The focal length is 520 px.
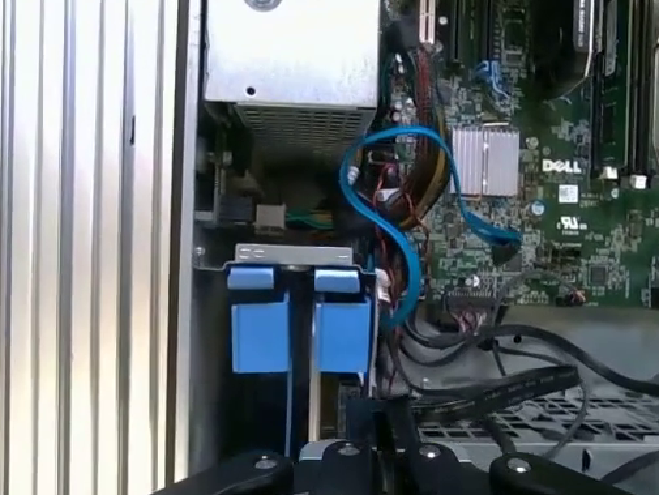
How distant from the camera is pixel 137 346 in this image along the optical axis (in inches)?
13.47

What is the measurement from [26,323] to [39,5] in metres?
0.21

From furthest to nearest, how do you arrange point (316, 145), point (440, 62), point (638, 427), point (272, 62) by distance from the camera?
point (440, 62) → point (638, 427) → point (316, 145) → point (272, 62)

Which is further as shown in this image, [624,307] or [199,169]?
[624,307]

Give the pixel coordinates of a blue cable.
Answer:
[409, 259]

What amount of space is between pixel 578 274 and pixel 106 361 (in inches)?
12.51

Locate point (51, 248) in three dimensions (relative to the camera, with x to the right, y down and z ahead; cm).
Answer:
(-18.2, 0.1, 33.8)

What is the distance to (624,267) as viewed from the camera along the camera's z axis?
1.121ft

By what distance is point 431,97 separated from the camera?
26.3cm

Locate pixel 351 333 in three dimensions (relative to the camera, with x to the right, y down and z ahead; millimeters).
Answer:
(8, 32, 193)

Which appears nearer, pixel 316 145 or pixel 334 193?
pixel 316 145

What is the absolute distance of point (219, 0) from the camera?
185 millimetres

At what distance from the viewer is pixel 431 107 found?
0.26 m

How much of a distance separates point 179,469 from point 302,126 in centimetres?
13.9

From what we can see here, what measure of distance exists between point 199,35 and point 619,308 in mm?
319

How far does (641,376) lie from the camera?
1.145ft

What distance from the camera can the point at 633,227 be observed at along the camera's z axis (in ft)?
1.11

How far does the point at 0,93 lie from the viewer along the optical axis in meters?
0.34
